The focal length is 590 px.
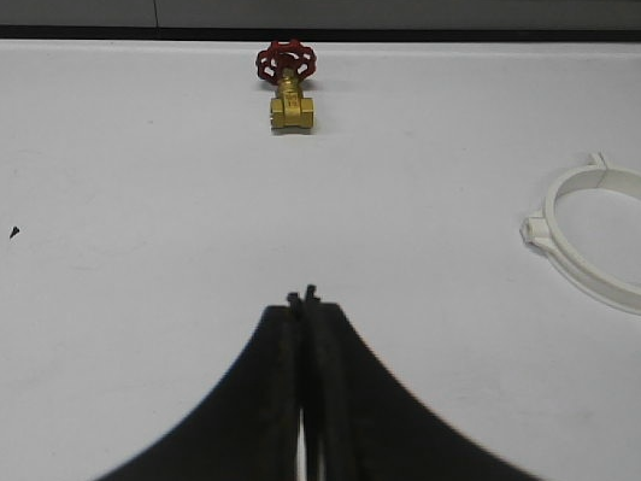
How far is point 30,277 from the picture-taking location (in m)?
0.377

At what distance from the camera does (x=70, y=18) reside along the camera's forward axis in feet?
1.744

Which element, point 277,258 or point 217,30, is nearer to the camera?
point 277,258

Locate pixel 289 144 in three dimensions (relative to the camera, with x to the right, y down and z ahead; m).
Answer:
(-0.025, -0.079, 0.478)

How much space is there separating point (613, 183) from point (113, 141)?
394 millimetres

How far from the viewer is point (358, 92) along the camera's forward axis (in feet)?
1.727

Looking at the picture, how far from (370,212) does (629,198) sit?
0.676 feet

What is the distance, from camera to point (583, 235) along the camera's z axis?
1.450ft

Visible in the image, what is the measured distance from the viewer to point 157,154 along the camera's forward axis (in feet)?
1.498

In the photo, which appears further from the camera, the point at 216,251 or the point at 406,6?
the point at 406,6

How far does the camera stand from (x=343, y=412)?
80 millimetres

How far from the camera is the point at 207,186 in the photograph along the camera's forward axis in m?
0.441

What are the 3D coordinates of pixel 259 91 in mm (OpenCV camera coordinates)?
(-54, -132, 516)

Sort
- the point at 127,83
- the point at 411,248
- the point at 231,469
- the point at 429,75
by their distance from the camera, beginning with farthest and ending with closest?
the point at 429,75, the point at 127,83, the point at 411,248, the point at 231,469

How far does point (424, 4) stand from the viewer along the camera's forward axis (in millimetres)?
552

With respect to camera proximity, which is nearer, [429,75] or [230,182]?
[230,182]

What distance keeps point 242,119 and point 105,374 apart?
239 mm

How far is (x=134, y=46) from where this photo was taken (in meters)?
0.540

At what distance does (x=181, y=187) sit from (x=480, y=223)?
0.733 ft

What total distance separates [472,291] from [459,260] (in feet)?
0.082

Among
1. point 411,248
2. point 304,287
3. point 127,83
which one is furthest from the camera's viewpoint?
point 127,83

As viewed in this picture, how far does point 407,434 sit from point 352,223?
0.357 m

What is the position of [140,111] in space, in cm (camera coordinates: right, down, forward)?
(-15.1, -10.8, 48.5)
